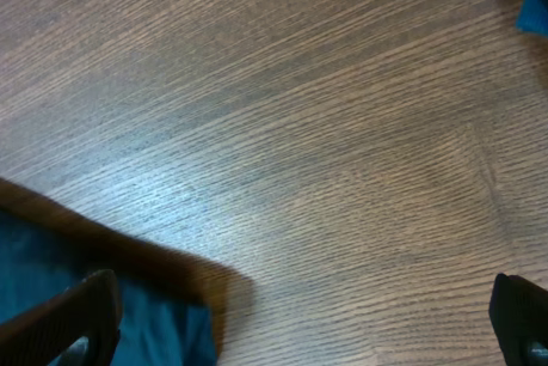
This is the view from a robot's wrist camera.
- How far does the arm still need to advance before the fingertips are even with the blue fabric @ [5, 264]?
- 117 mm
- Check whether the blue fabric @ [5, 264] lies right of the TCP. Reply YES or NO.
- NO
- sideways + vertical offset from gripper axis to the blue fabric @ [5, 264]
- left by 196 mm, down by 96 mm
